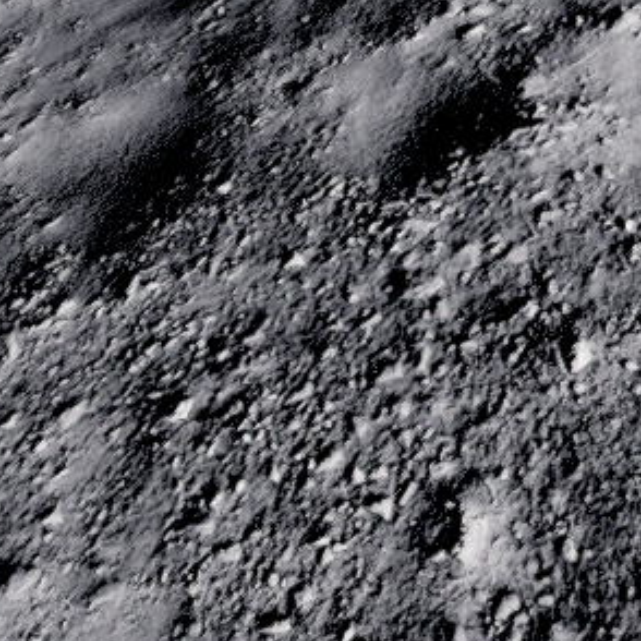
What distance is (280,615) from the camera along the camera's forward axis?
5.25ft

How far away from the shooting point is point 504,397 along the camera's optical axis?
1.85 metres

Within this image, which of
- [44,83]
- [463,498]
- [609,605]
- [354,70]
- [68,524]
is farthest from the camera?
[44,83]

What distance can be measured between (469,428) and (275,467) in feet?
1.66

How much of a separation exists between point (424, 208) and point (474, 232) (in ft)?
0.64

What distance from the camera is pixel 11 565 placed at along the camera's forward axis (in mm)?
1791

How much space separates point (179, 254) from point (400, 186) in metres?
0.79

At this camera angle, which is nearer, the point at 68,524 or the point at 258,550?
the point at 258,550

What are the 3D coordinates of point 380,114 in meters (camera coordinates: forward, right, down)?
(2.67, 0.21, -0.78)

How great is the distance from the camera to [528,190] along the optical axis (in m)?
2.28

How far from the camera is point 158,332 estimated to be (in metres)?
2.21

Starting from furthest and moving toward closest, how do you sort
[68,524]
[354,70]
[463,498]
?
[354,70]
[68,524]
[463,498]

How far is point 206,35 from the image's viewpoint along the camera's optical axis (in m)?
3.33

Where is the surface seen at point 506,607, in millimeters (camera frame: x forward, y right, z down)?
(1541, 388, 612)

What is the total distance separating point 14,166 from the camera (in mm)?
2987

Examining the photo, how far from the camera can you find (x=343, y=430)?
1.87m

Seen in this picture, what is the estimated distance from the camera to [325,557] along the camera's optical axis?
1668 mm

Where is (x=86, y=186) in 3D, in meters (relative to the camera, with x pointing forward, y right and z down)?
(2.78, -0.97, -0.55)

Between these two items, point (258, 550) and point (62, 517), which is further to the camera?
point (62, 517)

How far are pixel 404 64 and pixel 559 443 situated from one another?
1725 millimetres

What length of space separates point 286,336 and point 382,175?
73 centimetres

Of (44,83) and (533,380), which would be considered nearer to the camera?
(533,380)

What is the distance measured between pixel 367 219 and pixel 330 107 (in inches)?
26.2
